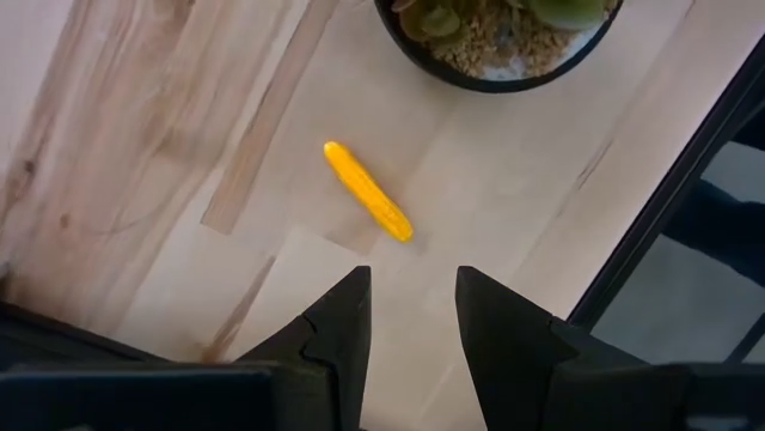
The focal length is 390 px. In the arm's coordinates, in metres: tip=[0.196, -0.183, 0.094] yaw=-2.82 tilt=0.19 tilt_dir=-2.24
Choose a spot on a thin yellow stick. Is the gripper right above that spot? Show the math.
Thin yellow stick: pixel (369, 192)
Spot straight below the gripper: (375, 211)
Offset right in the image ≈ -0.002 m
Offset up in the image ≈ 0.010 m
Image right, in the arm's axes = (cos(yaw), sin(yaw)) = (cos(-2.82), sin(-2.82)) = (-0.949, -0.316)
Image up, in the arm's axes = (-sin(yaw), cos(yaw)) = (0.316, -0.949)
Move = offset right × image right + offset up × image up = -0.002 × (-0.949, -0.316) + 0.010 × (0.316, -0.949) = (0.005, -0.009) m
Goal = tip + move = (0.196, -0.183) + (0.005, -0.009) = (0.201, -0.192) m
Distance to move = √(0.005² + (-0.009)²) = 0.010 m
Lined up (within 0.02 m)? 0.010 < 0.02, so yes
